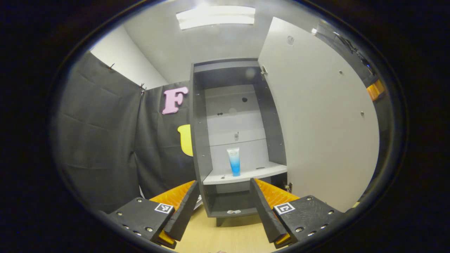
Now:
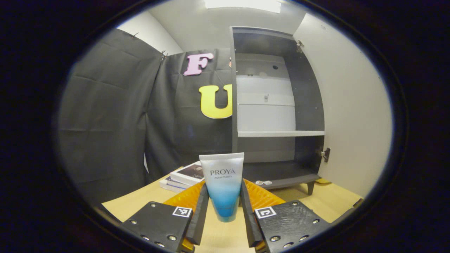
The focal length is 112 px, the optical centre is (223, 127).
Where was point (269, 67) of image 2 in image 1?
[239, 101]
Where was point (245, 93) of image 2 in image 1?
[215, 135]
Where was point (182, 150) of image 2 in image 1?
[171, 184]
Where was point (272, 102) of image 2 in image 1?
[243, 139]
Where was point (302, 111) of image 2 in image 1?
[272, 145]
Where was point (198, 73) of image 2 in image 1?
[175, 111]
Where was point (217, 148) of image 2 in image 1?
hidden
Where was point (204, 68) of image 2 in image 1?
[181, 105]
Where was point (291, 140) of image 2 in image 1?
hidden
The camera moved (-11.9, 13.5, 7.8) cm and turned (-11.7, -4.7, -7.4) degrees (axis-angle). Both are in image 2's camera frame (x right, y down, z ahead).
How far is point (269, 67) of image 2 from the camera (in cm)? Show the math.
In image 1: (239, 101)
Lens distortion: too large to triangulate
Estimated depth ≈ 63.6 cm
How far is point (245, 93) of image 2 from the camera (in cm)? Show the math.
In image 1: (215, 135)
Lens distortion: too large to triangulate
Estimated depth ≈ 64.6 cm
